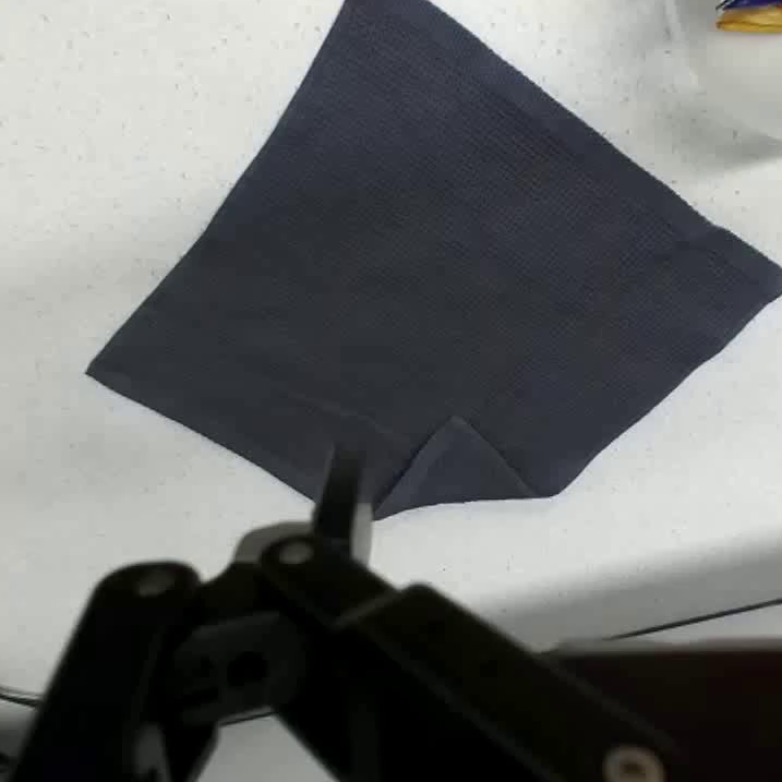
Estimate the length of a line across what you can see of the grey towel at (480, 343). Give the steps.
Physical size ≈ 33.2 cm
Opposite edges: (242, 177), (615, 437)
Size in the image = √((615 − 242)² + (437 − 177)²) = 455 px
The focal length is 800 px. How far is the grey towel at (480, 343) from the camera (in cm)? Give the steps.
Distance = focal length × physical size ÷ size in the image = 800 × 33.2 ÷ 455 = 58.4 cm
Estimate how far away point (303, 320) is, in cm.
56.4
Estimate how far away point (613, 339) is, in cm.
57.5
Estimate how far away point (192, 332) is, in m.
0.566
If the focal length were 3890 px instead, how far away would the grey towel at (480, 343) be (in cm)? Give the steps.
Distance = focal length × physical size ÷ size in the image = 3890 × 33.2 ÷ 455 = 283.8 cm
